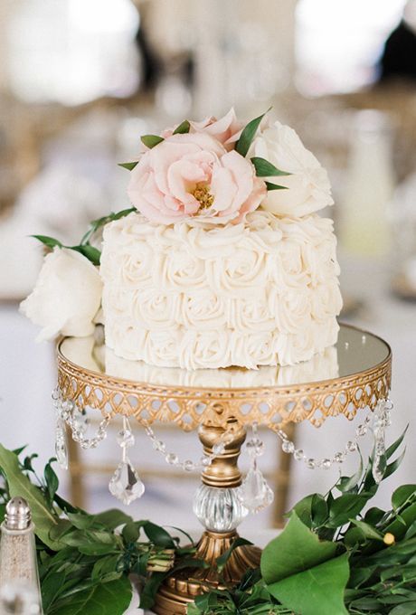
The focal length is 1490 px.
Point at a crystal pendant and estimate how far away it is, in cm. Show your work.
Location: (380, 441)
Edges: (378, 483), (381, 402)
Size in the image = √((381 − 378)² + (483 − 402)²) = 81 px
Actual size ≈ 6.3 cm
Depth = focal length × actual size ÷ size in the image = 1490 × 6.3 ÷ 81 = 115.9 cm
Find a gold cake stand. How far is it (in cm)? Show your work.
Location: (225, 417)
Edges: (65, 398), (388, 382)
Size in the image = √((388 − 65)² + (398 − 382)²) = 323 px
Actual size ≈ 24.5 cm
Depth = focal length × actual size ÷ size in the image = 1490 × 24.5 ÷ 323 = 113.0 cm
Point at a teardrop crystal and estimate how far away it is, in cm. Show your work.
Location: (61, 444)
Edges: (60, 419), (63, 468)
Size in the image = √((63 − 60)² + (468 − 419)²) = 49 px
Actual size ≈ 3.9 cm
Depth = focal length × actual size ÷ size in the image = 1490 × 3.9 ÷ 49 = 118.6 cm
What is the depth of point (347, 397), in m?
1.129
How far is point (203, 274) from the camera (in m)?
1.132
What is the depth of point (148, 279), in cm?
114.6
